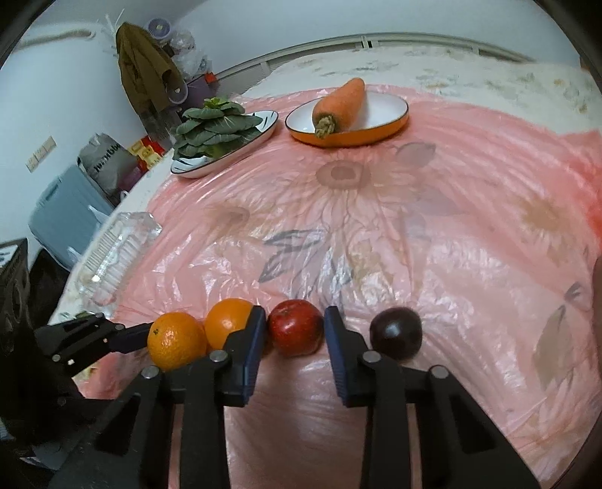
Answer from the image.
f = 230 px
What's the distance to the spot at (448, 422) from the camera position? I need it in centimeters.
4.1 centimeters or so.
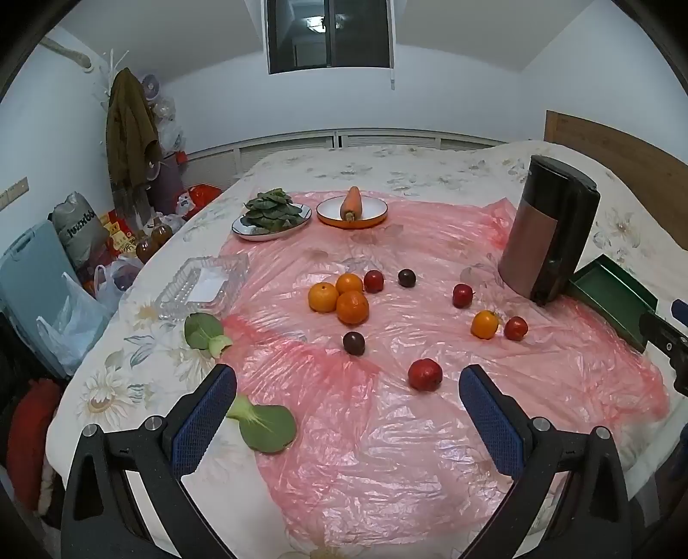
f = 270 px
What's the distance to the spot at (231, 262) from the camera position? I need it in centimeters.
45.0 centimeters or so.
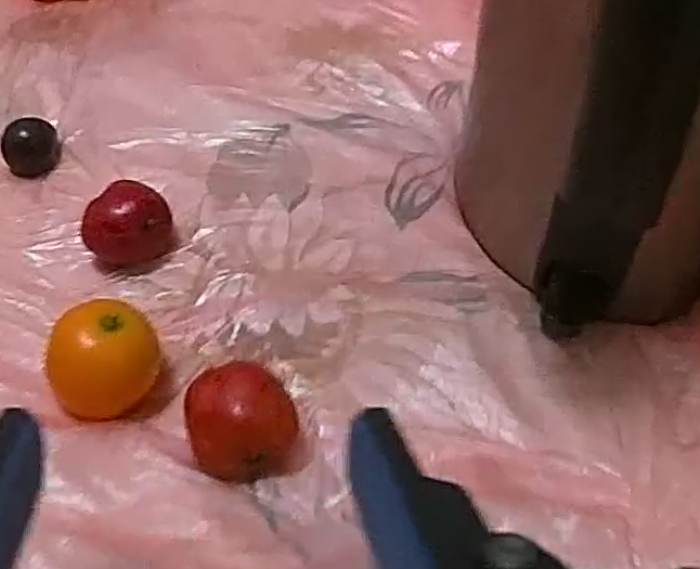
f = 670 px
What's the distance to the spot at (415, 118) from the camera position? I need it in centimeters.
32.4 centimeters or so.
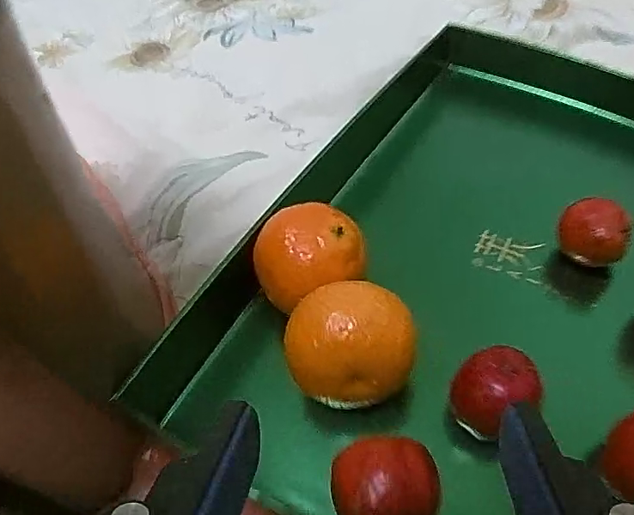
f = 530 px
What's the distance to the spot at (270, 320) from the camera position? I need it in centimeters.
21.6 centimeters or so.
